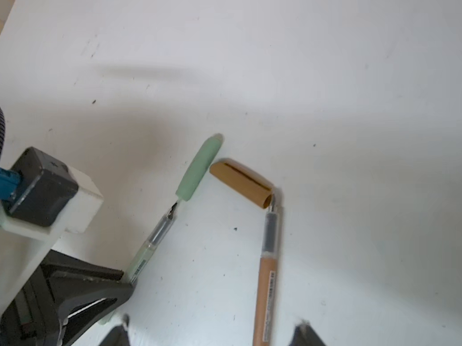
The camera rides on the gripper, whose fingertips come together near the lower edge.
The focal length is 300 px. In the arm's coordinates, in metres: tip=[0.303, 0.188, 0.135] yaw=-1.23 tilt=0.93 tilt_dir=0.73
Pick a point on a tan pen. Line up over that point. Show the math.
Tan pen: at (272, 218)
Going straight down, the gripper lands at: (294, 316)
Error right in the image ≈ -0.007 m
Error up in the image ≈ 0.063 m
Image right, in the arm's axes = (cos(yaw), sin(yaw)) = (cos(-1.23), sin(-1.23)) = (0.334, -0.942)
Image up, in the arm's axes = (-sin(yaw), cos(yaw)) = (0.942, 0.334)
Move = error right × image right + error up × image up = -0.007 × (0.334, -0.942) + 0.063 × (0.942, 0.334) = (0.057, 0.028) m
Target = tip + move = (0.303, 0.188) + (0.057, 0.028) = (0.360, 0.216) m
Length of the move = √(0.057² + 0.028²) = 0.064 m
Lined up already (within 0.02 m)? 0.064 ≥ 0.02, so no
